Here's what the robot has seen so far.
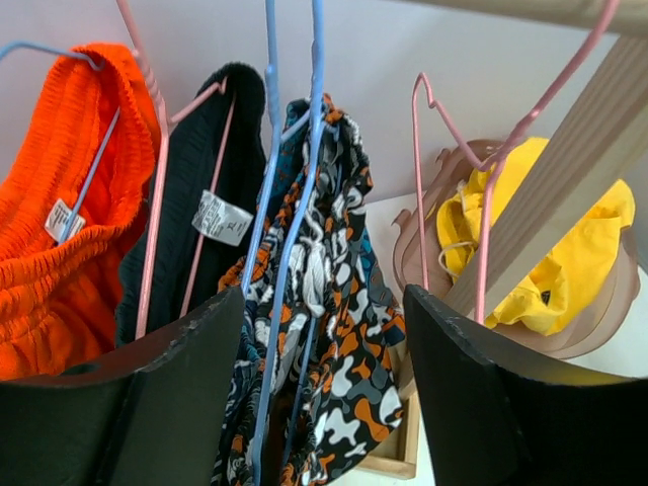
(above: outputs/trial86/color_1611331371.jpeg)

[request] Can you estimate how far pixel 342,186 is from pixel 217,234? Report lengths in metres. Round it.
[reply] 0.12
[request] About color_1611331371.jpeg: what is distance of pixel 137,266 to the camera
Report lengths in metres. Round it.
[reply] 0.23
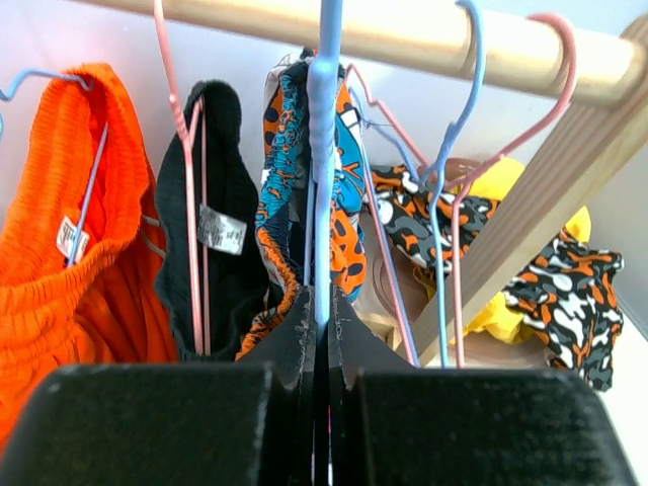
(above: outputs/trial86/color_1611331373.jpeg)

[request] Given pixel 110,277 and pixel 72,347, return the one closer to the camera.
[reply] pixel 72,347
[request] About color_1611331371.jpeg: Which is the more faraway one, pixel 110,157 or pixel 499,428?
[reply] pixel 110,157
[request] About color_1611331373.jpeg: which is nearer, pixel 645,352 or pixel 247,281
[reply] pixel 247,281
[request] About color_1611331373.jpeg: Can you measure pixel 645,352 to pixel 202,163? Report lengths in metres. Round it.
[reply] 0.86
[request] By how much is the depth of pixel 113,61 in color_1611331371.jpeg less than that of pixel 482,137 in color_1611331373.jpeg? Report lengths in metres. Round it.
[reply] 0.43
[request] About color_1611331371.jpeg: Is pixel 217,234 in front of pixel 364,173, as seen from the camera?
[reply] yes
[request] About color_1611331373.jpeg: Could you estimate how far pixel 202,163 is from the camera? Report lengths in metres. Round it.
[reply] 0.36
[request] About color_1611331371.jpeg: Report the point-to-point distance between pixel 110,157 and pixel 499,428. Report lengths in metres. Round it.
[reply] 0.41
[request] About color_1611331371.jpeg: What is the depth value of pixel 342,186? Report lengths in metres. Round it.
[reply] 0.36
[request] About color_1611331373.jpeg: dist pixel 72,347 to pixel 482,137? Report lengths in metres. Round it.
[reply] 0.77
